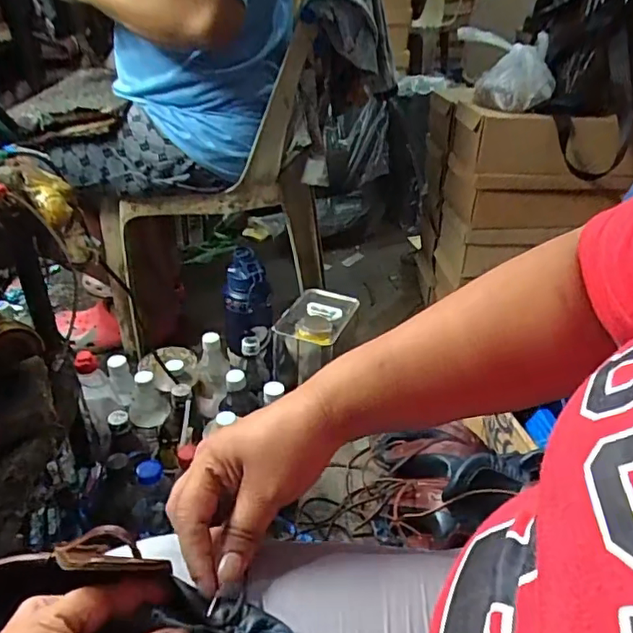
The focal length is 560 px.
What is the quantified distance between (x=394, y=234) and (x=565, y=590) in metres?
1.613

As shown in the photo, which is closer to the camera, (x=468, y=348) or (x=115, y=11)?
(x=468, y=348)

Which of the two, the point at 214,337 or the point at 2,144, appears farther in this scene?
the point at 214,337

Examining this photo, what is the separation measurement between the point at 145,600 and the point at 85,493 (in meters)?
0.600

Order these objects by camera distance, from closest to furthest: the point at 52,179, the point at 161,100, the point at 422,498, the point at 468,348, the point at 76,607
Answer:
the point at 76,607 → the point at 468,348 → the point at 52,179 → the point at 422,498 → the point at 161,100

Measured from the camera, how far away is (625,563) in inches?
6.10

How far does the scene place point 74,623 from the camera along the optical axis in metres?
0.255

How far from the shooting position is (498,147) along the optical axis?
1.059 m

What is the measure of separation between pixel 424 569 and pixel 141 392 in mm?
665

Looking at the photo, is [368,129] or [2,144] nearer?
[2,144]

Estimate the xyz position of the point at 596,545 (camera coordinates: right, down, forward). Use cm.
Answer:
(8.2, 6.7, 16.3)

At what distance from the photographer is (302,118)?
946mm

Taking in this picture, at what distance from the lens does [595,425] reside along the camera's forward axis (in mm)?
188

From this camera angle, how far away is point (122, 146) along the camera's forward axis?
35.78 inches

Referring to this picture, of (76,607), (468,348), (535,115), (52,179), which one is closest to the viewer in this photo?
(76,607)

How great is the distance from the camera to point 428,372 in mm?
337

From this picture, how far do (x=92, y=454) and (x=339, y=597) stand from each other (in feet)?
2.193

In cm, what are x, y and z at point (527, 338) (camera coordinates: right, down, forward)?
(12.7, 1.3, 33.4)

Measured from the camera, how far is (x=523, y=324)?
0.335 metres

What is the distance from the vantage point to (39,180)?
56.3cm

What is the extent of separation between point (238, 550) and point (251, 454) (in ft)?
0.175

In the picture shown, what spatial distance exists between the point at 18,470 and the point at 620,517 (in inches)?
23.61

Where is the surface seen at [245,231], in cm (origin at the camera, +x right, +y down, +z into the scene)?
(-21.3, -25.4, 166.9)
